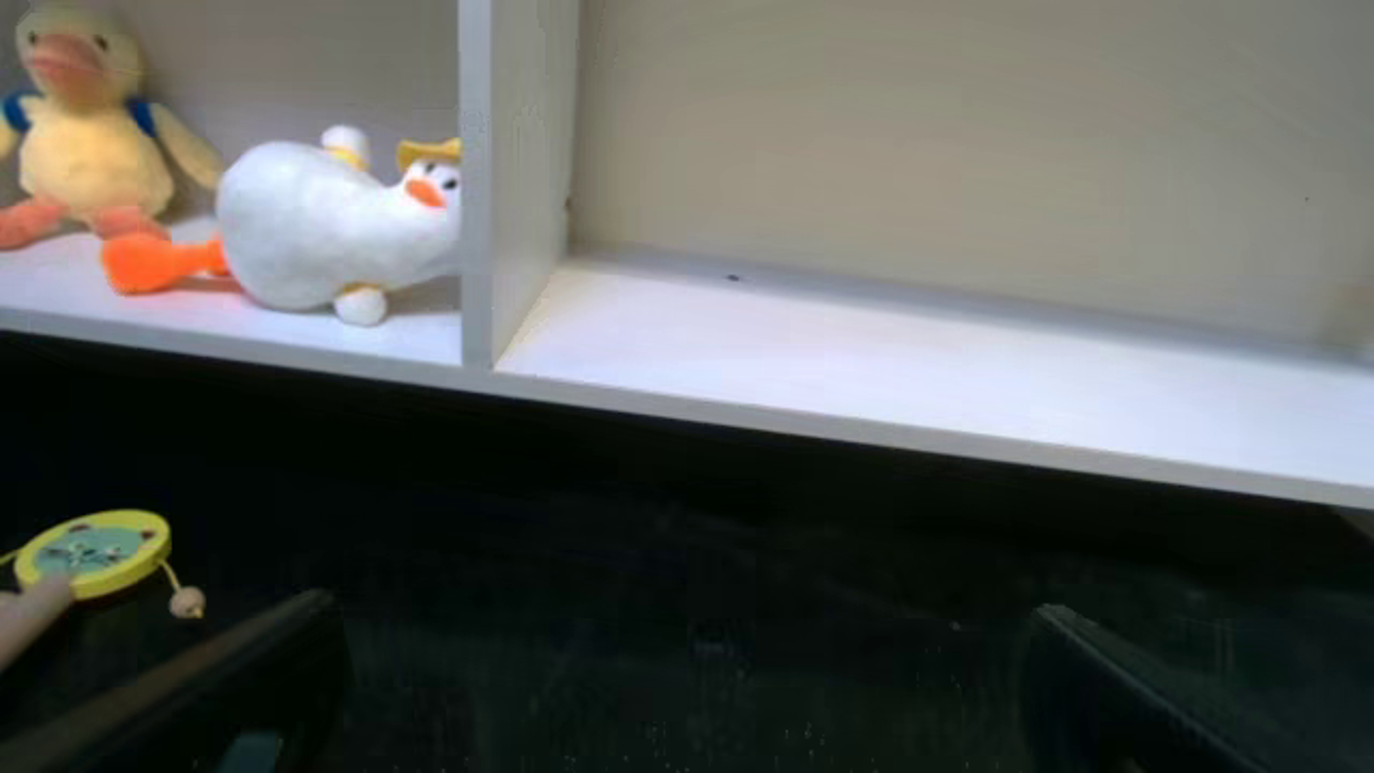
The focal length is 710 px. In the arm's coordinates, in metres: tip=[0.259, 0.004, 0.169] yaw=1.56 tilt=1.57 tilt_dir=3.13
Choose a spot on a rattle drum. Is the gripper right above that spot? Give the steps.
Rattle drum: at (91, 552)
Spot straight below the gripper: below the image
Error right in the image ≈ -0.236 m
Error up in the image ≈ 0.148 m
Image right, in the arm's axes = (cos(yaw), sin(yaw)) = (cos(1.56), sin(1.56)) = (0.011, 1.000)
Image up, in the arm's axes = (-sin(yaw), cos(yaw)) = (-1.000, 0.011)
Move = error right × image right + error up × image up = -0.236 × (0.011, 1.000) + 0.148 × (-1.000, 0.011) = (-0.151, -0.234) m
New position = tip + move = (0.259, 0.004) + (-0.151, -0.234) = (0.108, -0.230) m
Distance to move = √((-0.151)² + (-0.234)²) = 0.278 m
Lined up (within 0.02 m)? 0.278 ≥ 0.02, so no
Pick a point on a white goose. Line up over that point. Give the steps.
White goose: at (333, 226)
Spot straight below the gripper: below the image
Error right in the image ≈ -0.156 m
Error up in the image ≈ 0.230 m
Image right, in the arm's axes = (cos(yaw), sin(yaw)) = (cos(1.56), sin(1.56)) = (0.011, 1.000)
Image up, in the arm's axes = (-sin(yaw), cos(yaw)) = (-1.000, 0.011)
Move = error right × image right + error up × image up = -0.156 × (0.011, 1.000) + 0.230 × (-1.000, 0.011) = (-0.232, -0.153) m
New position = tip + move = (0.259, 0.004) + (-0.232, -0.153) = (0.027, -0.149) m
Distance to move = √((-0.232)² + (-0.153)²) = 0.278 m
Lined up already (within 0.02 m)? 0.278 ≥ 0.02, so no
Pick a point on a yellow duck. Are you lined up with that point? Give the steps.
Yellow duck: at (86, 119)
Spot straight below the gripper: below the image
Error right in the image ≈ -0.321 m
Error up in the image ≈ 0.315 m
Image right, in the arm's axes = (cos(yaw), sin(yaw)) = (cos(1.56), sin(1.56)) = (0.011, 1.000)
Image up, in the arm's axes = (-sin(yaw), cos(yaw)) = (-1.000, 0.011)
Move = error right × image right + error up × image up = -0.321 × (0.011, 1.000) + 0.315 × (-1.000, 0.011) = (-0.319, -0.318) m
New position = tip + move = (0.259, 0.004) + (-0.319, -0.318) = (-0.060, -0.314) m
Distance to move = √((-0.319)² + (-0.318)²) = 0.450 m
Lined up (within 0.02 m)? 0.450 ≥ 0.02, so no
